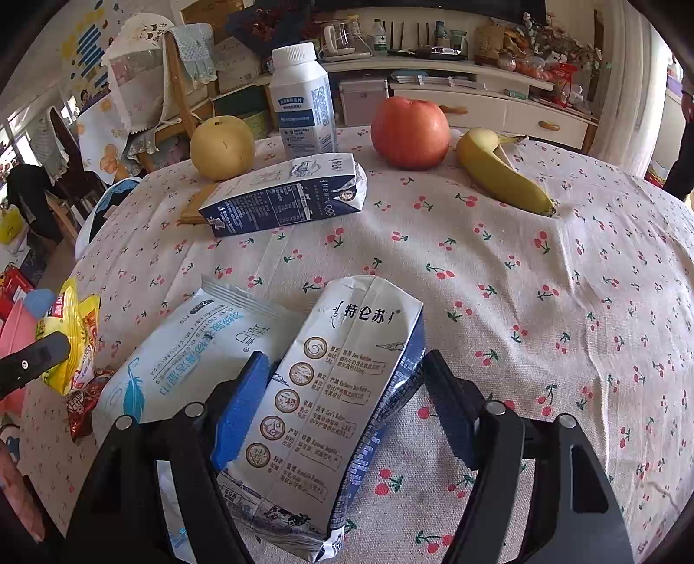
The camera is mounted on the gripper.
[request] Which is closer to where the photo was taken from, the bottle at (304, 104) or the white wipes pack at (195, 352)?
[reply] white wipes pack
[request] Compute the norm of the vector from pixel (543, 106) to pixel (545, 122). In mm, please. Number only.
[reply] 92
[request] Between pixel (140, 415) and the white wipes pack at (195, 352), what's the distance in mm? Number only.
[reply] 53
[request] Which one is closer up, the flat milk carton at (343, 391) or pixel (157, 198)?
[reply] flat milk carton at (343, 391)
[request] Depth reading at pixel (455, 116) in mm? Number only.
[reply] 980
